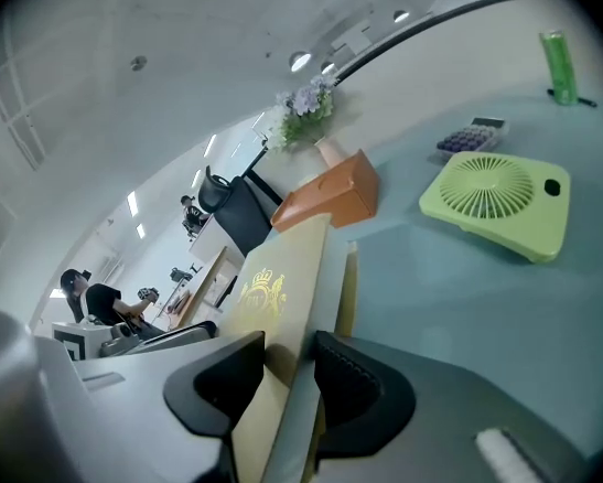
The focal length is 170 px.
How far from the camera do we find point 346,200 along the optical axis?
28.6cm

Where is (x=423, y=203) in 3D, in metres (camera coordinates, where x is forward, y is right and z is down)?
(0.183, 0.153, -0.049)

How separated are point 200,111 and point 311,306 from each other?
11.732 ft

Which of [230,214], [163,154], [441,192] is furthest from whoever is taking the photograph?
[163,154]

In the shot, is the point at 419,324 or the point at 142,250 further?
the point at 142,250

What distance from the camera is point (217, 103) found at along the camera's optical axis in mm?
2473

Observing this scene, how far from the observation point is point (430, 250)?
17.4cm

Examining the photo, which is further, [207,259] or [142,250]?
[142,250]

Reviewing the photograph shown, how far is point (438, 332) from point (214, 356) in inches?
6.91

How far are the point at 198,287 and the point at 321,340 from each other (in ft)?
4.092

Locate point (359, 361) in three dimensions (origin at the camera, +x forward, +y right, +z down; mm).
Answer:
(61, 26, 52)

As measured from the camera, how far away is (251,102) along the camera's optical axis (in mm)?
3191

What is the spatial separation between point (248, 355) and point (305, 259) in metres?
0.074

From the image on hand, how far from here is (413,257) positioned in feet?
0.607

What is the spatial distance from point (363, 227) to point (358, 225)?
0.046ft

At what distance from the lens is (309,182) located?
447 mm

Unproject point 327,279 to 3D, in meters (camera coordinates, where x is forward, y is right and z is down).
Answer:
(0.115, 0.019, 0.027)

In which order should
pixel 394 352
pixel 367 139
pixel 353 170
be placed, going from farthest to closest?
pixel 367 139
pixel 353 170
pixel 394 352

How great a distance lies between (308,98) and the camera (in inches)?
15.45

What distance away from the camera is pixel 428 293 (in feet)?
0.479

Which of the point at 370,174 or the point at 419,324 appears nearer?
the point at 419,324

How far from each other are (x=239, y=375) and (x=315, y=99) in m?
0.578

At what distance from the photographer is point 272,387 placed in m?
0.085
